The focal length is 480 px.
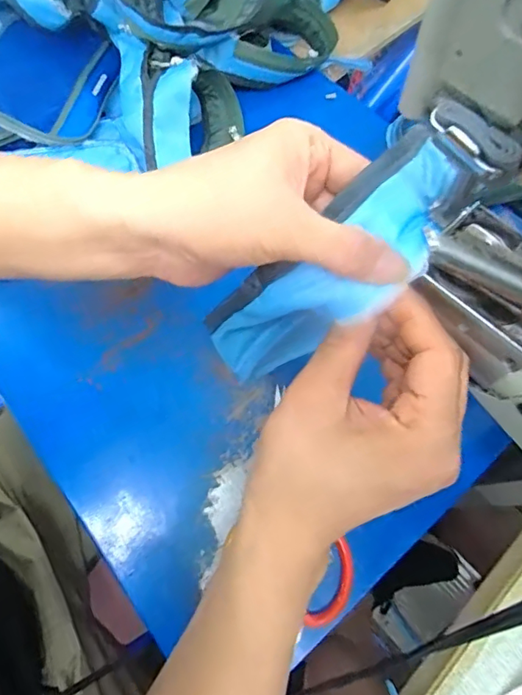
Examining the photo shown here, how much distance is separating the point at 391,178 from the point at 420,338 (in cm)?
7.9

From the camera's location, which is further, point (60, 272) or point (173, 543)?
point (173, 543)

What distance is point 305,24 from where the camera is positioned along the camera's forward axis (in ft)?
2.110

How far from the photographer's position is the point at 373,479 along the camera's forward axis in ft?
0.709

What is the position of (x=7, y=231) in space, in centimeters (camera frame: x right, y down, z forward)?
(-12.3, -5.6, 22.3)

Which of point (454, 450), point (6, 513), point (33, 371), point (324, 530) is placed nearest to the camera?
point (454, 450)

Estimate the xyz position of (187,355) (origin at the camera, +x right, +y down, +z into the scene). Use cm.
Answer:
(-7.6, 0.7, 49.5)

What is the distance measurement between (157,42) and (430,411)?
0.538 metres

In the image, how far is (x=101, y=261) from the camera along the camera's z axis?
0.754 feet

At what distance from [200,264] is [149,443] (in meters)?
0.294

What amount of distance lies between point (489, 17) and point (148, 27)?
1.662 feet

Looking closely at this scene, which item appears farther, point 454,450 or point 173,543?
point 173,543

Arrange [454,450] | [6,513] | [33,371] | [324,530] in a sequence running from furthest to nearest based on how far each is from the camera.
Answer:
[33,371] → [6,513] → [324,530] → [454,450]

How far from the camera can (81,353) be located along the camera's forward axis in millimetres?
491

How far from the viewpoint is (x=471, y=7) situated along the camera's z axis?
0.134 meters

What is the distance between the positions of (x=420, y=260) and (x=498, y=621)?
0.199m

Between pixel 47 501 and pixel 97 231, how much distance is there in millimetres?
346

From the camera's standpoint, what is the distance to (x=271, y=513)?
233mm

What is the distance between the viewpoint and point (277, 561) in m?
0.236

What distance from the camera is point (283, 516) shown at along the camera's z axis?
23.0 cm

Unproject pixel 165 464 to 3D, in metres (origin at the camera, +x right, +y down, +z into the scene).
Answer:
(-0.093, 0.111, 0.471)

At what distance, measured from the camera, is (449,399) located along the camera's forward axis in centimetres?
21.5

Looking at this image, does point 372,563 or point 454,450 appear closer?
point 454,450
